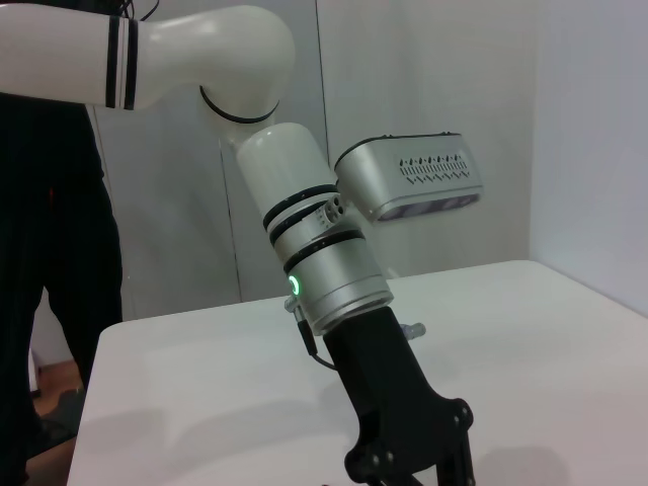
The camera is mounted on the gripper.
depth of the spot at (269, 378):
60 cm.
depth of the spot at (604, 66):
69 cm.
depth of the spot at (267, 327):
71 cm.
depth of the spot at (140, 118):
200 cm.
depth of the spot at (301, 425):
52 cm.
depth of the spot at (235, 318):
73 cm.
